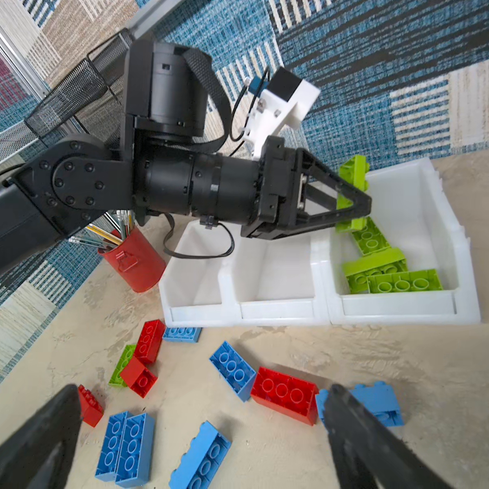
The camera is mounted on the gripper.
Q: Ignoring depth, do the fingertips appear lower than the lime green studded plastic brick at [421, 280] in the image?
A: yes
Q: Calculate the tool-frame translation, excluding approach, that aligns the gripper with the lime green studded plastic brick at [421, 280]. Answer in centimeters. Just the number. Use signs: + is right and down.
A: (+23, +8)
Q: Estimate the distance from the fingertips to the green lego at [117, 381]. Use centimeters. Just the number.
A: 40
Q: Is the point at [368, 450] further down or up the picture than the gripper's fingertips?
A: down
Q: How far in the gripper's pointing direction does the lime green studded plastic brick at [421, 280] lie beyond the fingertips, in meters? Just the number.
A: 0.17
